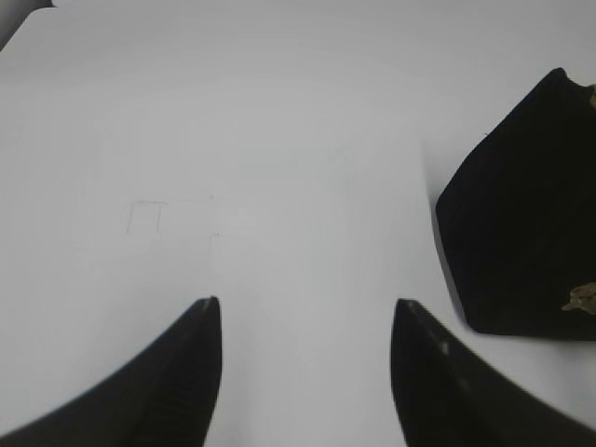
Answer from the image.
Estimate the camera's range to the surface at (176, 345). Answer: ~90 millimeters.
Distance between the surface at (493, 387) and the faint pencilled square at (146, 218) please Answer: ~296 millimeters.
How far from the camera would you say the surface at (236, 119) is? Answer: ~419 millimeters.
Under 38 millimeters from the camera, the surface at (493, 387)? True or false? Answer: False.
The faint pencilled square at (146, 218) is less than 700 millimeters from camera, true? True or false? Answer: True.
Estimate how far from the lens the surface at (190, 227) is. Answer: ~335 millimeters.
